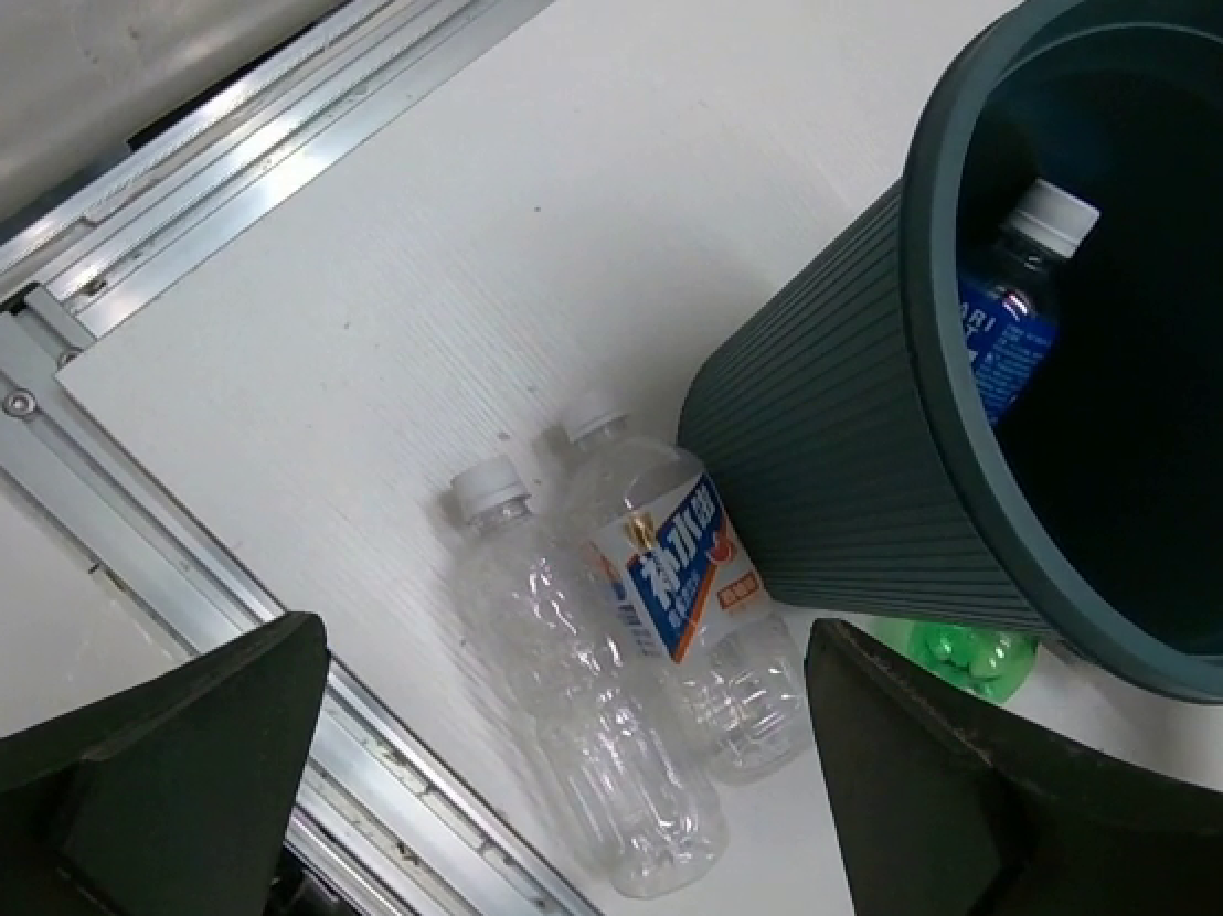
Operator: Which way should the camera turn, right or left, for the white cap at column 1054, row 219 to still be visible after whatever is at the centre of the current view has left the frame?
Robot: right
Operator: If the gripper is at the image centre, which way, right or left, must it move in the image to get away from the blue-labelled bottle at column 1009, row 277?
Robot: left
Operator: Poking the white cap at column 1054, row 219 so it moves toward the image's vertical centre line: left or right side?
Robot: right
